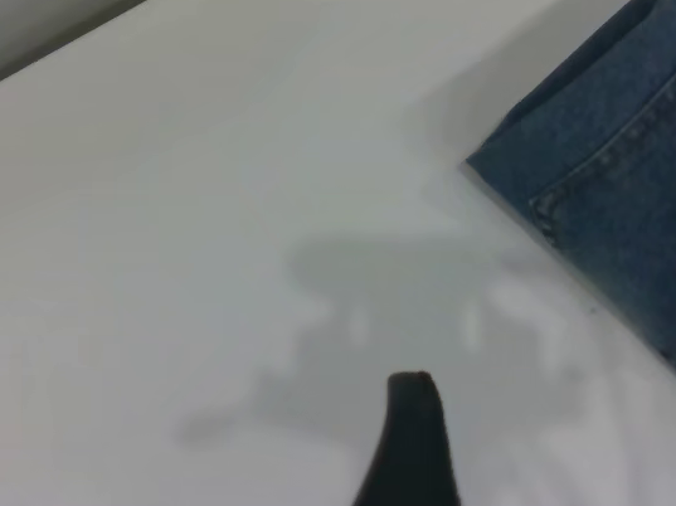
The spot at (149, 45) has a depth from the camera of 412 mm.
The depth at the spot at (214, 210) is 389 mm.
The z-distance from the camera to the spot at (87, 218) is 392 mm.
The spot at (13, 504) lies at a distance from the spot at (297, 281) of about 169 mm.
Along the camera's viewing axis, the spot at (232, 253) is 384 mm out.
The z-distance from the camera to the spot at (297, 281) is 379 mm.
Measured from the camera, the spot at (346, 438) is 363 mm away.
